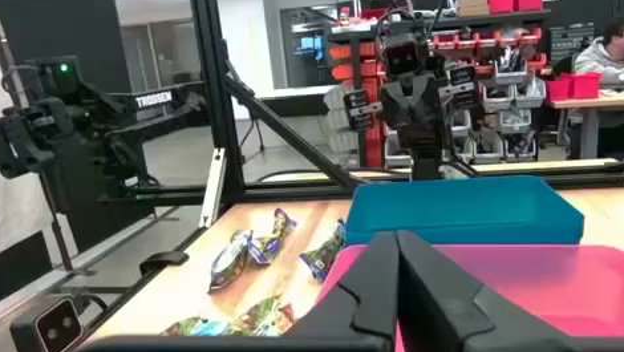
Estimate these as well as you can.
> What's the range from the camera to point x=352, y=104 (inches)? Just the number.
23.9
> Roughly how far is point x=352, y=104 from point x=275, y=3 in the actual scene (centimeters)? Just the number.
415.9
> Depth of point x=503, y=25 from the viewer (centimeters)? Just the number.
195.6
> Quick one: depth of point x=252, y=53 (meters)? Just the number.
4.497
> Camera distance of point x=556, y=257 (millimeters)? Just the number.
368
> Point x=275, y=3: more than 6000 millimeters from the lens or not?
Nope.
